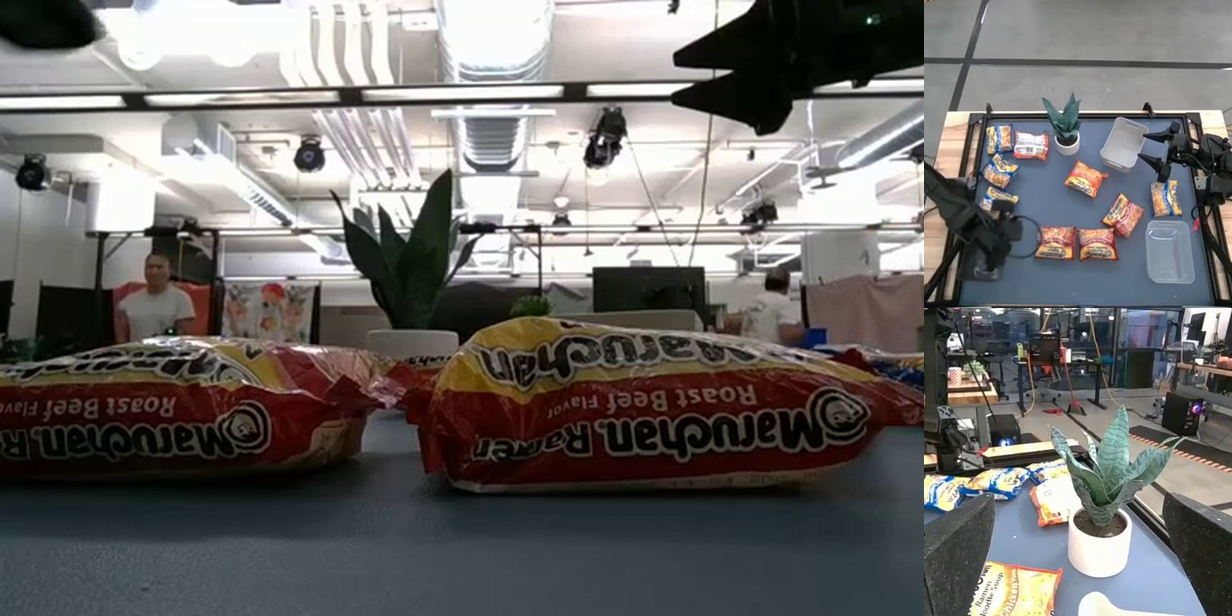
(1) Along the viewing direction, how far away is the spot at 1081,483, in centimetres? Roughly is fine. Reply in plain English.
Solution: Its depth is about 40 cm.
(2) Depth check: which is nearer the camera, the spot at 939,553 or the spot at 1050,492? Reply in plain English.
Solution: Looks like the spot at 939,553.
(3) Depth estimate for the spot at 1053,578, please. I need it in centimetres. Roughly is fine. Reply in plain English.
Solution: Close to 38 cm.
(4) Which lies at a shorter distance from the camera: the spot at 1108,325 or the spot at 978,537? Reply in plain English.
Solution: That's the spot at 978,537.
